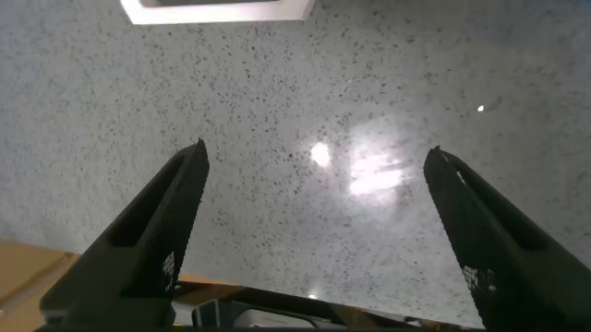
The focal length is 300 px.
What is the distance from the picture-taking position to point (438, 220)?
0.890 ft

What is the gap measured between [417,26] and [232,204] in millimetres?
237

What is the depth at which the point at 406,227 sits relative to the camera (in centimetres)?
28.2

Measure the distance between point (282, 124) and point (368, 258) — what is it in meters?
0.162

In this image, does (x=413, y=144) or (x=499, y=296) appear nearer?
(x=499, y=296)

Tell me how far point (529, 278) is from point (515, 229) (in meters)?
0.018

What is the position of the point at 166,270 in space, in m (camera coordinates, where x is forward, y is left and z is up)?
(0.086, 0.037, -0.029)

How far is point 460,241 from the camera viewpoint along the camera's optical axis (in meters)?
0.098

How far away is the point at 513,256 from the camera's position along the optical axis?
73 millimetres

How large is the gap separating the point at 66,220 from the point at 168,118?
248mm

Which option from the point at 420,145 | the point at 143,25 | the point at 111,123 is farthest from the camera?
the point at 111,123

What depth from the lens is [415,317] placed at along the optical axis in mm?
321

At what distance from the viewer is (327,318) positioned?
0.427 meters

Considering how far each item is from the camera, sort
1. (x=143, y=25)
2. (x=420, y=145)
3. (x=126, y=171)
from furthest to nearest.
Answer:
(x=126, y=171)
(x=143, y=25)
(x=420, y=145)

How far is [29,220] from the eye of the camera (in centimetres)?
43.0

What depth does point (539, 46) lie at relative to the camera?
7.99 inches

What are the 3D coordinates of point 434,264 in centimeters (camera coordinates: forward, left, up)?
(29.0, -13.7, -9.2)

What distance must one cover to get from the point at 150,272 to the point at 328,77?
8.23 inches

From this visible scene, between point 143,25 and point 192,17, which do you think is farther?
point 143,25

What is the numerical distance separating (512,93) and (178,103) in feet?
0.928

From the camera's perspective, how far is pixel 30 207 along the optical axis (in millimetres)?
418

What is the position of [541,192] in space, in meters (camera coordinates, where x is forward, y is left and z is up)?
(0.239, -0.200, -0.018)

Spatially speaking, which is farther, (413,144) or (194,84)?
(194,84)
